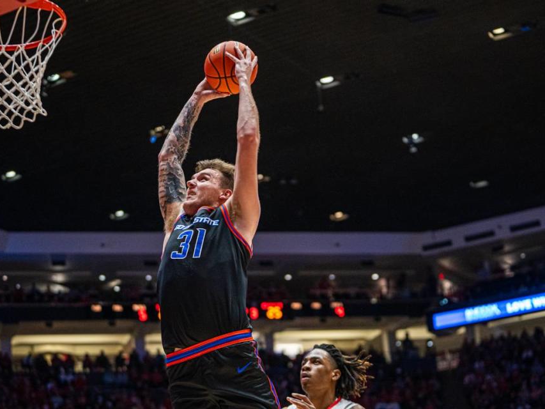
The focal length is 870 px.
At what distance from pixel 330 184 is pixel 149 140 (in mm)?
5709

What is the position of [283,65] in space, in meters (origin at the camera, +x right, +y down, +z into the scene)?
(0.19, -2.45, 15.28)

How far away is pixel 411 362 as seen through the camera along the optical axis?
90.0ft

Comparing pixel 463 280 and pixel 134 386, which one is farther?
pixel 463 280

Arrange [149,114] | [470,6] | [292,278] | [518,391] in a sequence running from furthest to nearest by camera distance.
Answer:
1. [292,278]
2. [518,391]
3. [149,114]
4. [470,6]

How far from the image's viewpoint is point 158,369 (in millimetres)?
24343

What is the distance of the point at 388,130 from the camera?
744 inches

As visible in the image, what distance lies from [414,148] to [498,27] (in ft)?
17.6

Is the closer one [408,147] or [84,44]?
[84,44]

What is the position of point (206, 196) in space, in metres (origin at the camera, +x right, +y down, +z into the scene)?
(-0.30, -0.04, 4.01)

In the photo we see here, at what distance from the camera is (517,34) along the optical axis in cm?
1466

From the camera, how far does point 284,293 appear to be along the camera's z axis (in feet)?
94.6

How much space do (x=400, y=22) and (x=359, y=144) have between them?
5.91 m

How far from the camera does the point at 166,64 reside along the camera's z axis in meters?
14.9

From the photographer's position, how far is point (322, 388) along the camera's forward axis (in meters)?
5.55

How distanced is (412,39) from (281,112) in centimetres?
364

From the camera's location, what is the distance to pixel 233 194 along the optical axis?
3.79 meters

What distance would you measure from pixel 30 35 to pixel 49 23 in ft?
1.37

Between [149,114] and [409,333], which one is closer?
[149,114]

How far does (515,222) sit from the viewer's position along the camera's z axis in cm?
2635

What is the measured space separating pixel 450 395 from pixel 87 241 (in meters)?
11.6

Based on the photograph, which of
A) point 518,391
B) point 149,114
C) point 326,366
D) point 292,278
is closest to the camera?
point 326,366

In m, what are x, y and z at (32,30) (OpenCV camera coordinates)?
(-3.66, -2.65, 13.14)
